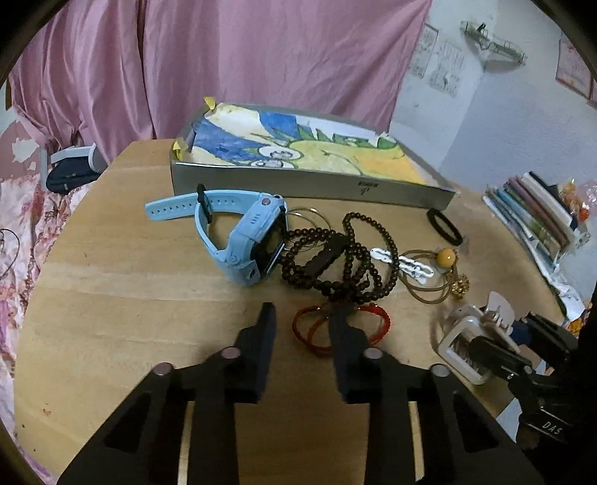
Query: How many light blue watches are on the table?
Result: There is one light blue watch on the table.
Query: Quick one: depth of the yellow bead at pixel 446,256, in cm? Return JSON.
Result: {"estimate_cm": 18}
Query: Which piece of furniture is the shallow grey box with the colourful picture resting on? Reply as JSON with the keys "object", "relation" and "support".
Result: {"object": "shallow grey box", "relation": "on", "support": "table"}
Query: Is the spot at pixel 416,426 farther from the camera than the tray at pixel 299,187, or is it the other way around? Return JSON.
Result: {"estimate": "tray at pixel 299,187"}
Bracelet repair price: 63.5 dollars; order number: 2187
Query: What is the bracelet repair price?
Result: The bracelet repair price is 63.5 dollars.
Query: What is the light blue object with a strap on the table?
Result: It is a wristwatch.
